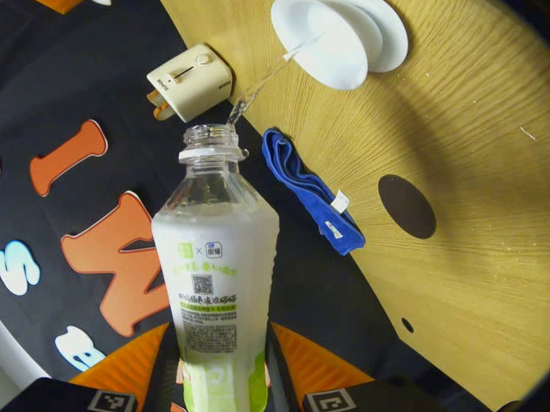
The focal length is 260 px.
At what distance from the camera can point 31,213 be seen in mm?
518

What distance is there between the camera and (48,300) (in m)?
0.524

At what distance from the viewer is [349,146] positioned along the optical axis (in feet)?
0.989

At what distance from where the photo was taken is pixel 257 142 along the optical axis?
64.1 centimetres

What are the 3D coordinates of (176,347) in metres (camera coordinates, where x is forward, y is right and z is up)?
(0.107, -0.047, -0.083)

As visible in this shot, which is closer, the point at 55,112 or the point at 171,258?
the point at 171,258

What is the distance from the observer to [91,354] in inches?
21.15

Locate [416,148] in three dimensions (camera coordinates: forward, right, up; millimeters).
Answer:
(189, 121, 54)

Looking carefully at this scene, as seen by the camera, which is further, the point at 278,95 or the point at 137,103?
the point at 137,103

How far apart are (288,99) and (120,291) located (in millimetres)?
631

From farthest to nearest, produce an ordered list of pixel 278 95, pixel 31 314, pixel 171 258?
1. pixel 31 314
2. pixel 278 95
3. pixel 171 258

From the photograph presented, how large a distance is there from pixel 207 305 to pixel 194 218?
40 mm

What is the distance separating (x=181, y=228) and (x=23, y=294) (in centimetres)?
95.3

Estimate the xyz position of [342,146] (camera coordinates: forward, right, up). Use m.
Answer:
(0.317, 0.088, 0.086)

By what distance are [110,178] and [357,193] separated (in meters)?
0.559

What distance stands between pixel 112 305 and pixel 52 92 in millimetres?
703

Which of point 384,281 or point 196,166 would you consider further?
point 384,281

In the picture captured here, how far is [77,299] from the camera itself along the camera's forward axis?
1.772ft

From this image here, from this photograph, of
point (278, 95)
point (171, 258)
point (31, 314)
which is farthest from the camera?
point (31, 314)

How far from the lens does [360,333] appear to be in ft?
1.986

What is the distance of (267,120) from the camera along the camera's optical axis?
0.521 metres

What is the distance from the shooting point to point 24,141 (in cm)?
46.2

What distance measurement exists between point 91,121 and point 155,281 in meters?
0.502
